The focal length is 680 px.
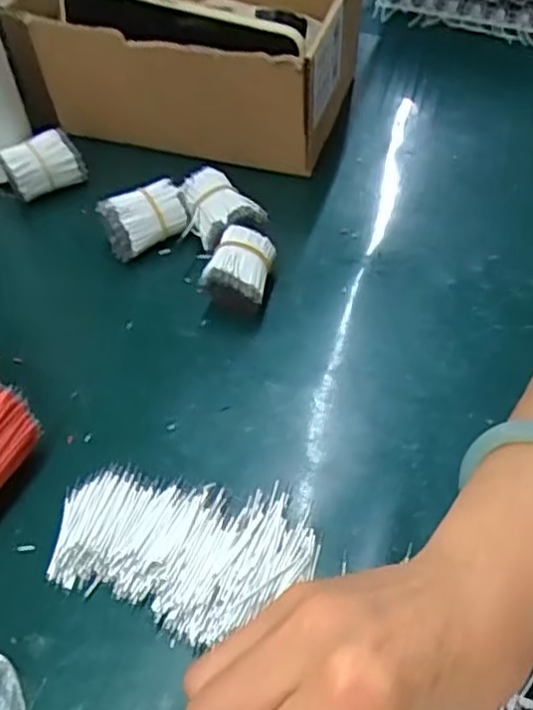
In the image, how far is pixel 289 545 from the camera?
0.306 m

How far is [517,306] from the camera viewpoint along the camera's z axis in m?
0.422

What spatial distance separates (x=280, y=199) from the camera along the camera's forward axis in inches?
19.82

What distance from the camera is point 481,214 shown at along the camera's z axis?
49.5 centimetres

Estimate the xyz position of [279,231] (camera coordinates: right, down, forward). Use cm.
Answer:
(1.0, -8.2, 47.1)

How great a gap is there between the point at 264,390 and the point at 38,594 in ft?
0.514

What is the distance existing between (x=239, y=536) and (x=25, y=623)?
0.326ft

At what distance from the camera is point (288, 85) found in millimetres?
473

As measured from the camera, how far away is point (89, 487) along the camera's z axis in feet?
1.094

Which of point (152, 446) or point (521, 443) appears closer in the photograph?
point (521, 443)

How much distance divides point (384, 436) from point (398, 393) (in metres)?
0.032

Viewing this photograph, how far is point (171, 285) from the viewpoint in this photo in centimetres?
44.7

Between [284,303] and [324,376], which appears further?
[284,303]

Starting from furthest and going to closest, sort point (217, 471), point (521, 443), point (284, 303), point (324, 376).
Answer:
1. point (284, 303)
2. point (324, 376)
3. point (217, 471)
4. point (521, 443)

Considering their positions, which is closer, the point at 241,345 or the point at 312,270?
the point at 241,345

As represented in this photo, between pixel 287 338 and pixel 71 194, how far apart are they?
22.3 centimetres

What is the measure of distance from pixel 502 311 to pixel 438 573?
9.17 inches

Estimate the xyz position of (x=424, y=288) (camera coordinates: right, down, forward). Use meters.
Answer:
(0.102, -0.042, 0.437)

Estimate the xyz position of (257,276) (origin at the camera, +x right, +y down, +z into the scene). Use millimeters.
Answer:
(-5, -45, 415)

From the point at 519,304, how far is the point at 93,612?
0.307 meters

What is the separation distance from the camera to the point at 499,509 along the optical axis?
0.818 ft

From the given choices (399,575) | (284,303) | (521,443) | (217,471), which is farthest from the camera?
(284,303)

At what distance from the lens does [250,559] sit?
0.298m
